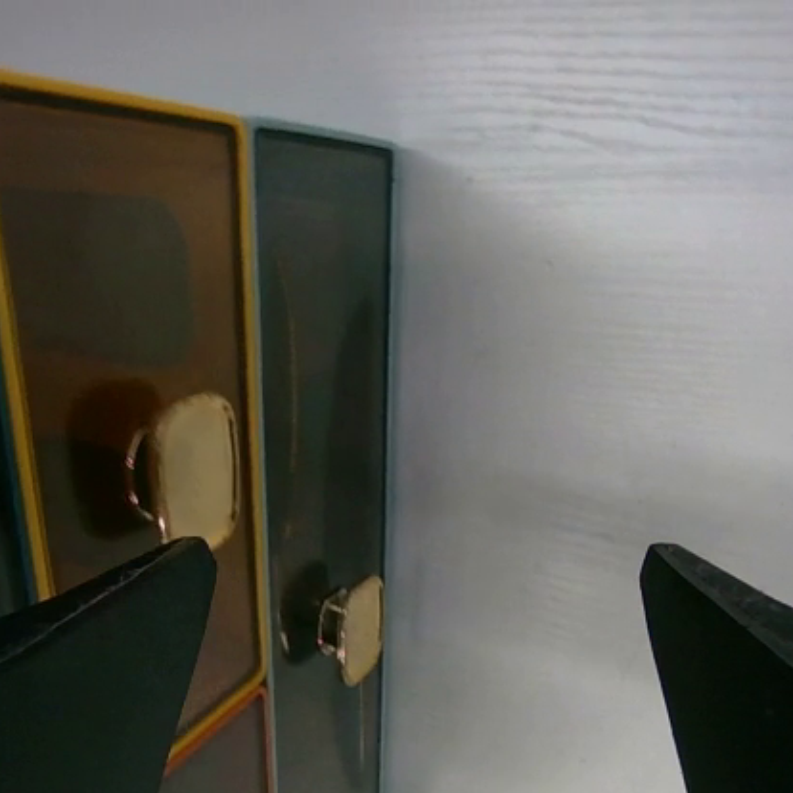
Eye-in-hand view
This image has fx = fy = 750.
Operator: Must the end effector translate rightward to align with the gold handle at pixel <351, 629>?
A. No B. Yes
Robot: A
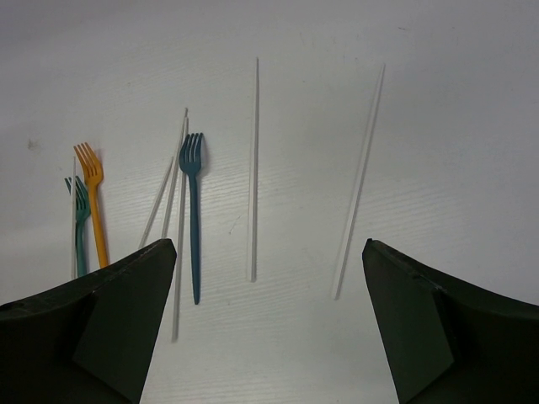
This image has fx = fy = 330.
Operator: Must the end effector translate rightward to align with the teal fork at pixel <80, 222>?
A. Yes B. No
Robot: B
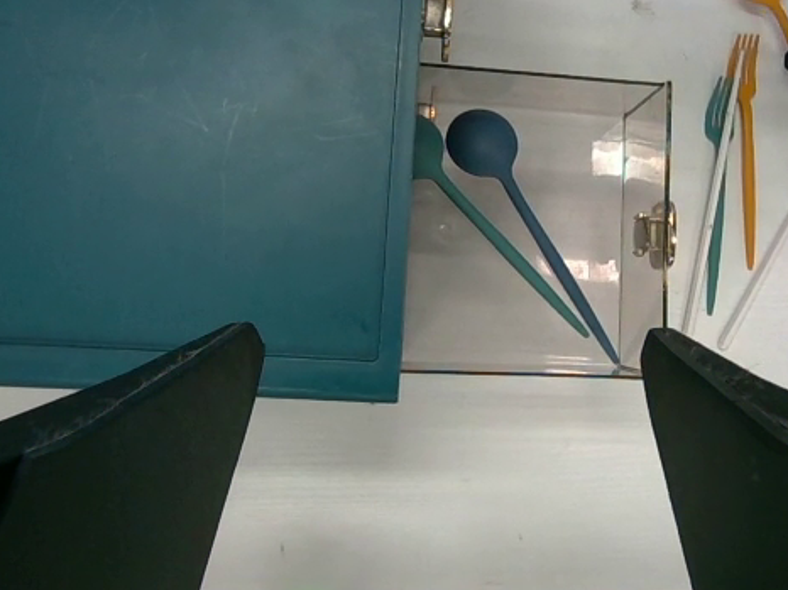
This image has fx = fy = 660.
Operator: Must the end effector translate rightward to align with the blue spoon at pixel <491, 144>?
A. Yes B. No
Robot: A
